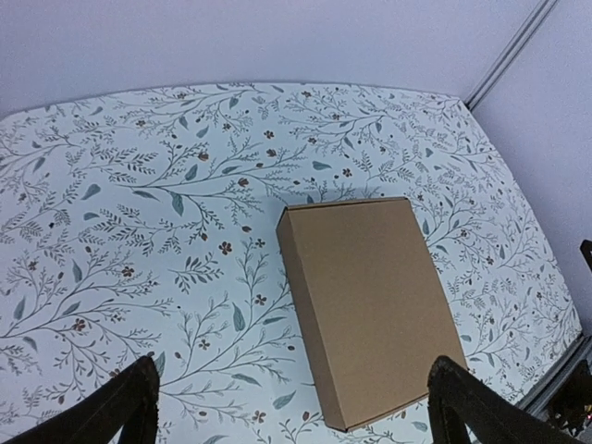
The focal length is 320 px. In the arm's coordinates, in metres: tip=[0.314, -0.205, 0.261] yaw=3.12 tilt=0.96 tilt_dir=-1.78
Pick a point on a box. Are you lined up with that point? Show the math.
Box: pixel (375, 318)
Where the gripper would land if lowered vertically: (230, 375)
Error right in the picture ≈ 0.149 m
Error up in the picture ≈ 0.064 m
Picture right, in the arm's axes = (cos(yaw), sin(yaw)) = (cos(3.12), sin(3.12)) = (-1.000, 0.022)
Picture up, in the arm's axes = (-sin(yaw), cos(yaw)) = (-0.022, -1.000)
Move = error right · picture right + error up · picture up = 0.149 · (-1.000, 0.022) + 0.064 · (-0.022, -1.000) = (-0.150, -0.061) m
Target = tip + move = (0.314, -0.205) + (-0.150, -0.061) = (0.164, -0.266) m
Length of the move = √((-0.150)² + (-0.061)²) = 0.162 m
Lined up (within 0.02 m)? 0.162 ≥ 0.02, so no
